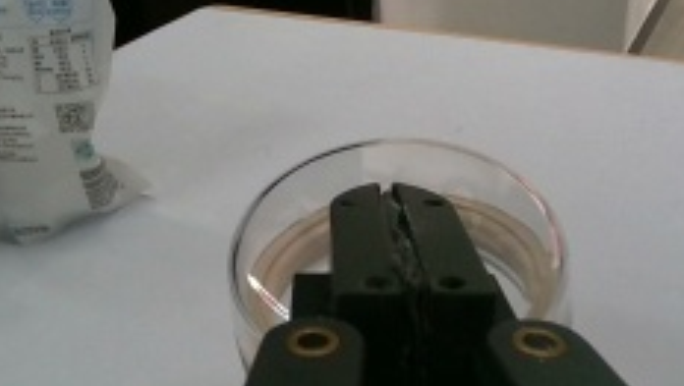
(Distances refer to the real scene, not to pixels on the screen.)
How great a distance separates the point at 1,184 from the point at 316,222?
23.1 cm

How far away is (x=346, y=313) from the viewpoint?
8.1cm

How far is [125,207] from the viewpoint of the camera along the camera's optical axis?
36.9 cm

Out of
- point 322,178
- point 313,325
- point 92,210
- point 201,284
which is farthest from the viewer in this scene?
point 92,210

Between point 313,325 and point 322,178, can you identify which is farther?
point 322,178

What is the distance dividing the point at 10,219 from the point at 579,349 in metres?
0.339

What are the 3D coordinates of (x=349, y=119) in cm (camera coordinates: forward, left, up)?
(42.0, -0.5, 4.8)

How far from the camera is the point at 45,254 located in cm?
34.2

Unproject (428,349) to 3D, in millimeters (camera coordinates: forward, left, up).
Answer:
(80, -11, -19)

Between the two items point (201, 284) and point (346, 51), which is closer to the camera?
point (201, 284)

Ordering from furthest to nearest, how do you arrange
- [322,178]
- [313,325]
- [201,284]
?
[201,284]
[322,178]
[313,325]

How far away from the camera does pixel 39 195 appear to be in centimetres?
33.6

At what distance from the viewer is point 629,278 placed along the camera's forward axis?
274mm

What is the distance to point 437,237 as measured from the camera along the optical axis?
3.72 inches

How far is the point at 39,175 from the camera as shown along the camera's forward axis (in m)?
0.329

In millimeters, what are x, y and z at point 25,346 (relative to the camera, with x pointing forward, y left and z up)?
(287, 144, -70)

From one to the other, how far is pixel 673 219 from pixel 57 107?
0.301 m

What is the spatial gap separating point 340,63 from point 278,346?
1.437ft

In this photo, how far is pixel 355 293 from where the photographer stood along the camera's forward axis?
81mm

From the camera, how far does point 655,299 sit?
0.263m

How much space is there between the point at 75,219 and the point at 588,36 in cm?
157.0

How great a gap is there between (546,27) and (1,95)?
5.203ft

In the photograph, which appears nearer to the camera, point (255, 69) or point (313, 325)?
point (313, 325)
